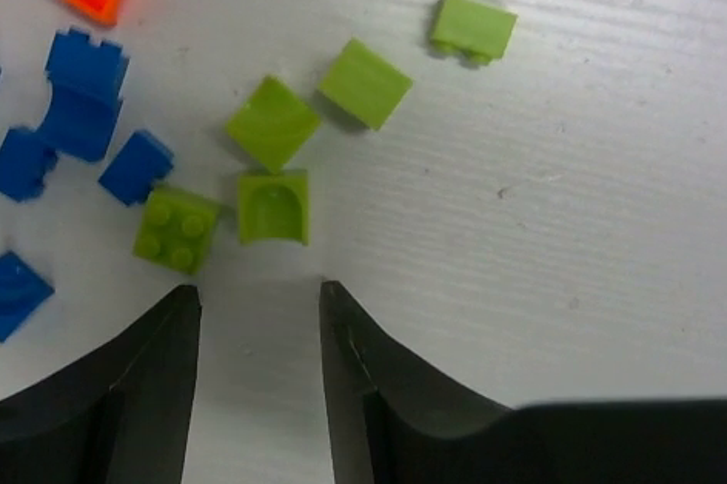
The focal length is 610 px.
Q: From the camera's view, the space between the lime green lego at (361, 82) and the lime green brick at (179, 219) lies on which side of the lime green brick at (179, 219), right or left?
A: right
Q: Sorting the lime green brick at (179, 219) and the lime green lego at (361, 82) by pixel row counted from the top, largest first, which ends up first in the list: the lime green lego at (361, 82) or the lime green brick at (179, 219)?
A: the lime green brick
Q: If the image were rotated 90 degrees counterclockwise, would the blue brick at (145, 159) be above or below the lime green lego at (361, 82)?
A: below
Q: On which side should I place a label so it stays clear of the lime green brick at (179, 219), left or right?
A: right
